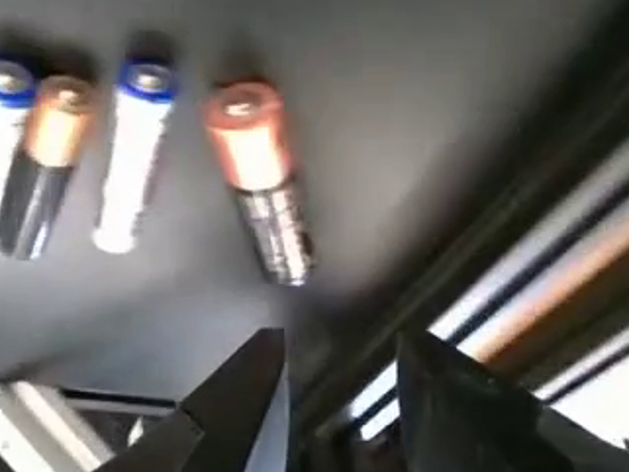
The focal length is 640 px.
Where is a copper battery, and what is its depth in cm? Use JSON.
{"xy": [57, 124], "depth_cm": 10.6}
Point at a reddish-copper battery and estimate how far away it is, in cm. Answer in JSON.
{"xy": [243, 106], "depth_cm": 11.7}
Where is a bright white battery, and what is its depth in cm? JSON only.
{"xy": [0, 94], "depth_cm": 10.1}
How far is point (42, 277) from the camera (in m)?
0.154
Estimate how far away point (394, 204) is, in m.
0.150
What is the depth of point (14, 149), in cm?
11.1
